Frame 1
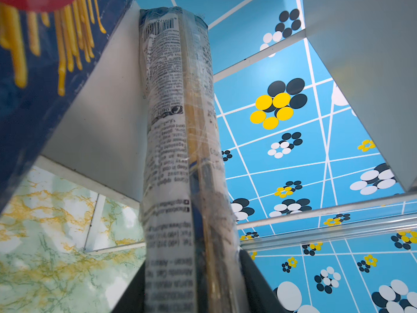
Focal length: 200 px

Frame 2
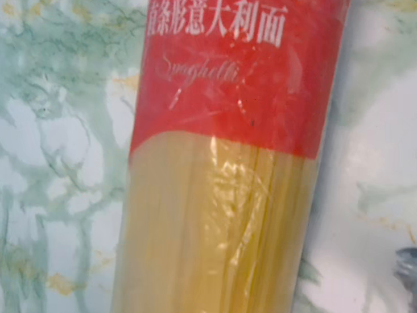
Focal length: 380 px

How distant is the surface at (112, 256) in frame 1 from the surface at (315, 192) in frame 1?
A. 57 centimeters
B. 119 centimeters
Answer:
A.
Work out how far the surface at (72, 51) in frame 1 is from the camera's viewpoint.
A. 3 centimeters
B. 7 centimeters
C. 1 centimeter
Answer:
B.
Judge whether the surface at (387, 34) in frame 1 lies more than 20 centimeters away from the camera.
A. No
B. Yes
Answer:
A.
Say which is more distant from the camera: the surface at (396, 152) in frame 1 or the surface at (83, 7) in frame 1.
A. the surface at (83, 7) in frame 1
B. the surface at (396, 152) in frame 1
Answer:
B.
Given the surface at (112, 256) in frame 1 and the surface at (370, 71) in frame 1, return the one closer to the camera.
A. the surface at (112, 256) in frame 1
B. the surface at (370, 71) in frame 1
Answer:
B.
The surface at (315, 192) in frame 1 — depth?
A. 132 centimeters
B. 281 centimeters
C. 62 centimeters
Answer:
C.
